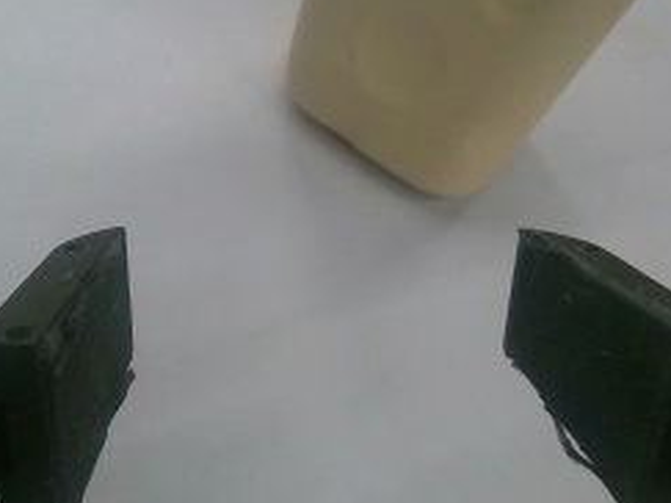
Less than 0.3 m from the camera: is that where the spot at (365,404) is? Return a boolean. True
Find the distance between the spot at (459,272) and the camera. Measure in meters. 0.199 m.
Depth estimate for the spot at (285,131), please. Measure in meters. 0.213 m.
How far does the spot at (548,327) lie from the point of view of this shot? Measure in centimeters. 9.7 cm.
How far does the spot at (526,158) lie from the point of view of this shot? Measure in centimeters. 24.2 cm.
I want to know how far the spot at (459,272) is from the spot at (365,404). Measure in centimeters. 5.9 cm.
